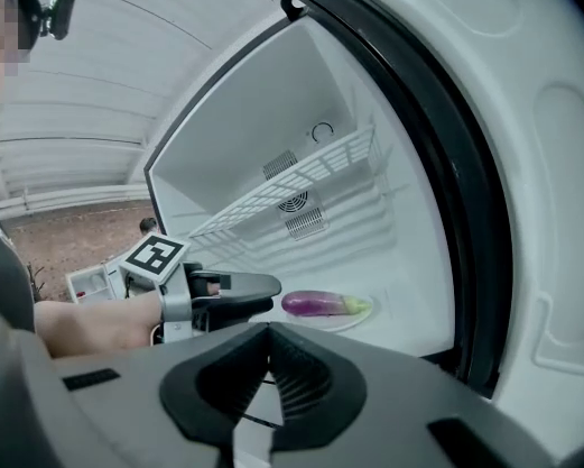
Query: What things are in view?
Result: An open fridge with a white wire shelf, an eggplant on a white plate, black gripper jaws, a black-and-white square marker and a person's arm.
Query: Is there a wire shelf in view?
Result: Yes, a white one.
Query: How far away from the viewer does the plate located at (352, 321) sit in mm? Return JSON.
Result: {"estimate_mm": 258}
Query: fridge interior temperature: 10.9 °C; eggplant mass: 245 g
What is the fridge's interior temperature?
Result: 10.9 °C
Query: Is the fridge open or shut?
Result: The fridge is open.
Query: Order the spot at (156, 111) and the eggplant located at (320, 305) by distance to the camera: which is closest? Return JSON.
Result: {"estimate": "eggplant located at (320, 305)"}
